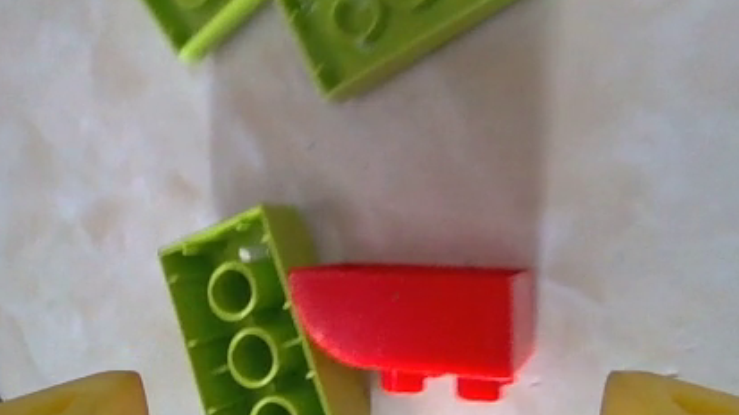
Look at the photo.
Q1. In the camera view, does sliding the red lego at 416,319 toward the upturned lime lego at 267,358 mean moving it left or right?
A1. left

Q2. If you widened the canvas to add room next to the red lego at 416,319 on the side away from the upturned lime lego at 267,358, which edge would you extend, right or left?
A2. right

